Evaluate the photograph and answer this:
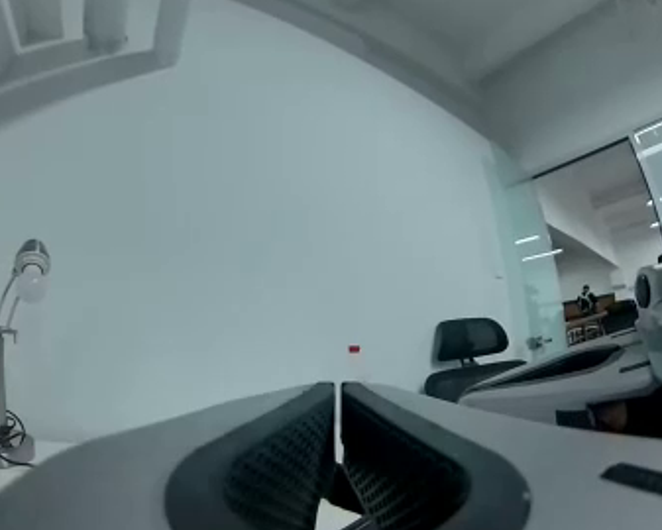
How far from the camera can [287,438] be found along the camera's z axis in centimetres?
7.5

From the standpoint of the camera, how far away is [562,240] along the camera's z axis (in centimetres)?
357.8

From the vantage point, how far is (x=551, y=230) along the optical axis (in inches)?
127.66

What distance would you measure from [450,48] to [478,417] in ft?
10.06

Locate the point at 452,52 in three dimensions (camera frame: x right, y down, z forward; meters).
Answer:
(1.115, -1.937, 2.197)

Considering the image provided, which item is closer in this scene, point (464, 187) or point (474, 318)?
point (474, 318)

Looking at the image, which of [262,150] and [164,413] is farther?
[262,150]

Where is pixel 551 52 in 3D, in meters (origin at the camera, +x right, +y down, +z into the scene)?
(2.012, -1.913, 1.919)

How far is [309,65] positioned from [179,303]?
1.12m

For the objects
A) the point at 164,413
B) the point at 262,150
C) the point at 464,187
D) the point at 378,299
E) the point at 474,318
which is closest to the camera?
the point at 164,413

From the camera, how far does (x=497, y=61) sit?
2.23m

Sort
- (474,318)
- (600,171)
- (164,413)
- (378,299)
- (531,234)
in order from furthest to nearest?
(600,171), (531,234), (474,318), (378,299), (164,413)

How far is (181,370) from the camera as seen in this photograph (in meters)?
0.70

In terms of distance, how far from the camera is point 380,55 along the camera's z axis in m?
1.71

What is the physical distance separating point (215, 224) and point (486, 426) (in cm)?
85.2

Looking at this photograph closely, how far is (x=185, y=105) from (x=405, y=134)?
106.0 cm

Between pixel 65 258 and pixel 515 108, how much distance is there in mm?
3285

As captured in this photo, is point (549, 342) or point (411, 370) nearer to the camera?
point (411, 370)

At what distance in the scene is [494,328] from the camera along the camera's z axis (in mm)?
1252

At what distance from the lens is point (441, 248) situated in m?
1.37

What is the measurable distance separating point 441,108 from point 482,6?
3.864ft

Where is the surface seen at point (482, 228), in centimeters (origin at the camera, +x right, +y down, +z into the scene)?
(90.6, -21.0, 164.7)

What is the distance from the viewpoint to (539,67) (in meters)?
2.04
